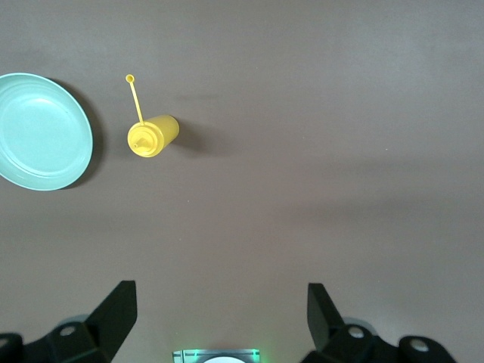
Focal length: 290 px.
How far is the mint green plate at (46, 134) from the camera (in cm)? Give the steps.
Physical size ≈ 19.1 cm
Edge pixels: (46, 79), (46, 190)
Size in pixels = 190 − 79 = 111 px
Distance = focal length × physical size / size in pixels = 290 × 19.1 / 111 = 49.9 cm
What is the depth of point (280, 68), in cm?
49.1
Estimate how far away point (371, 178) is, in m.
0.547
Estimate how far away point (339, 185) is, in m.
0.551
